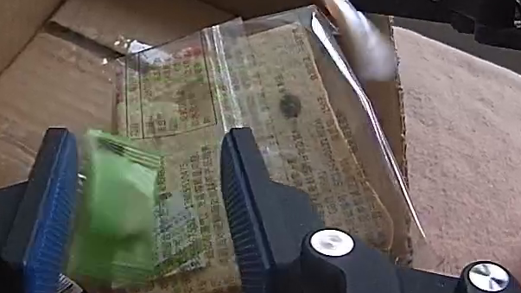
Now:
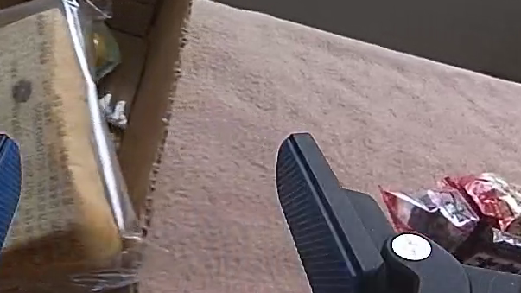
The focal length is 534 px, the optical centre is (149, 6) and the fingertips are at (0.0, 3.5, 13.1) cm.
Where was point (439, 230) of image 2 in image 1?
out of view
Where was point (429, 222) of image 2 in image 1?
out of view
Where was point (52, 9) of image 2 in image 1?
[299, 22]
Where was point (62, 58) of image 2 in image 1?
[325, 74]
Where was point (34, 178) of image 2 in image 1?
[334, 193]
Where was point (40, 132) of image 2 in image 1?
[326, 148]
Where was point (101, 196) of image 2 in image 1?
[401, 211]
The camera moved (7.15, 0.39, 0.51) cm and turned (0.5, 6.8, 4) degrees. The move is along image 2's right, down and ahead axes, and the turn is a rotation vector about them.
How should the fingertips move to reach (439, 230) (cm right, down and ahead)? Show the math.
Same point in image 1: out of view, so can't triangulate
Estimated depth: about 21.9 cm
Right of the camera: about 14.4 cm
Down from the camera: about 11.1 cm
Offset = (right, down, depth) - fingertips = (14.4, 11.1, 21.9) - (0.0, 3.5, 13.1) = (14.4, 7.6, 8.8) cm
Between the fingers? no
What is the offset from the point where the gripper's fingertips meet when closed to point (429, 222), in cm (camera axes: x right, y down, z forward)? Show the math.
Same point in image 1: out of view, so can't triangulate
Estimated depth: about 22.4 cm
Right of the camera: about 14.0 cm
Down from the camera: about 10.8 cm
Offset = (right, down, depth) - fingertips = (14.0, 10.8, 22.4) - (0.0, 3.5, 13.1) = (14.0, 7.3, 9.3) cm
Between the fingers? no
